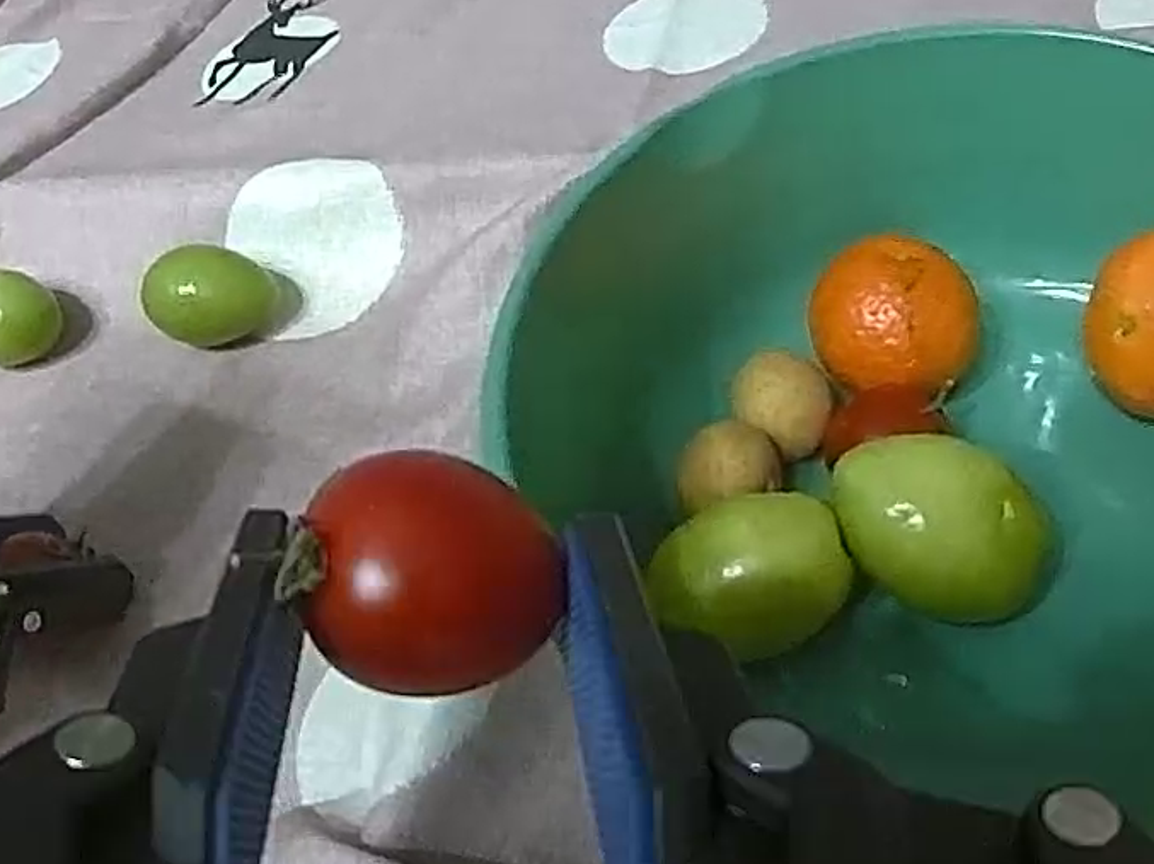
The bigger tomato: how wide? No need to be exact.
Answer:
around 3 centimeters
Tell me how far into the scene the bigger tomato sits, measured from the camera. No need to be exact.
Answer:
around 10 centimeters
